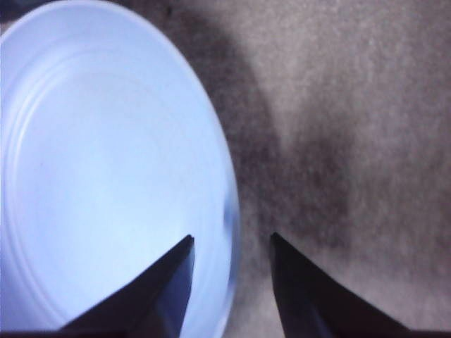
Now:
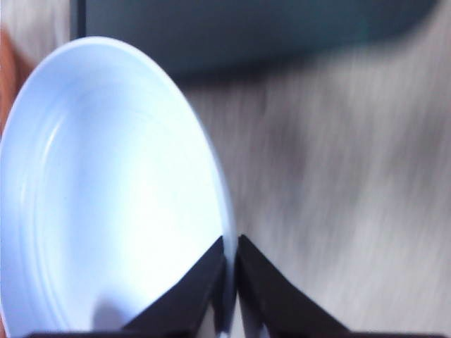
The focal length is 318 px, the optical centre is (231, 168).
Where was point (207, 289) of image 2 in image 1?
on the gripper
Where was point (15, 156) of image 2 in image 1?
out of view
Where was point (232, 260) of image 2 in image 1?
on the gripper
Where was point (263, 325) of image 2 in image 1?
on the gripper
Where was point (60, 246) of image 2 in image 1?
out of view
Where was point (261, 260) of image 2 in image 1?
on the gripper
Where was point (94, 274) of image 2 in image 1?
out of view
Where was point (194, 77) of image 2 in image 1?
out of view
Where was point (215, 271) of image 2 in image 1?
on the gripper
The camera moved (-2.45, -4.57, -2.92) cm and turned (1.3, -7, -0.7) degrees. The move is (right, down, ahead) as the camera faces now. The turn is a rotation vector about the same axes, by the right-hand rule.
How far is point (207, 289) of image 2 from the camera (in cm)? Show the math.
Match in image 1: it moves with the camera, so can't triangulate
Depth by eye ≈ 8.1 cm
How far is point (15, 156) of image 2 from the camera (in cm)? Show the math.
Match in image 1: out of view, so can't triangulate
Depth by eye ≈ 19.6 cm
